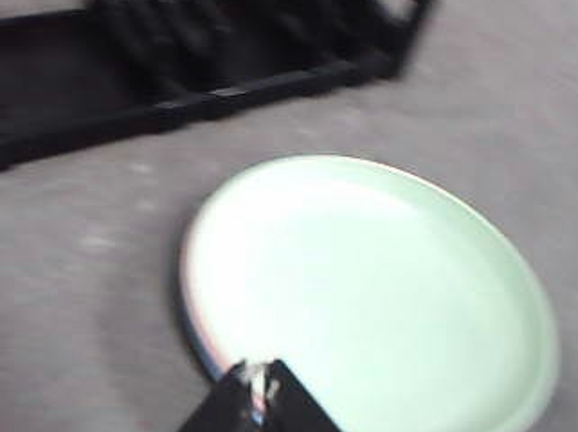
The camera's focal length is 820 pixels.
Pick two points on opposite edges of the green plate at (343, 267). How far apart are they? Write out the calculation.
Physical size ≈ 21.3 cm
Opposite edges: (200, 210), (544, 404)
Size in the image = √((544 - 200)² + (404 - 210)²) = 395 px
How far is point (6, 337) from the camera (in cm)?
41.9
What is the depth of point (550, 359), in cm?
46.2
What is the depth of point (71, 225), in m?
0.47
